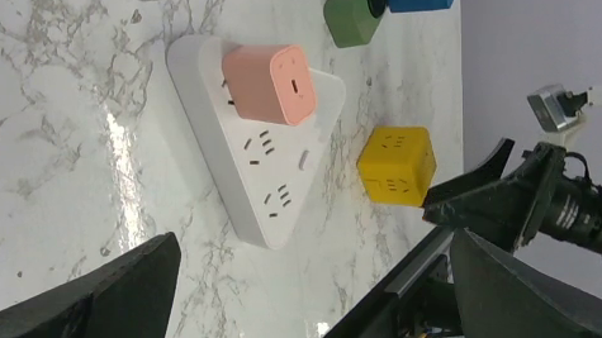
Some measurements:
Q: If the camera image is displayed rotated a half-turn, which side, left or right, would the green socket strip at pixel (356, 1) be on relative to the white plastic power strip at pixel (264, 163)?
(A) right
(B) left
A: B
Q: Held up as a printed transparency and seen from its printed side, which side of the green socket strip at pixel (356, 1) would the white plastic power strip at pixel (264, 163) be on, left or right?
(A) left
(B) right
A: A
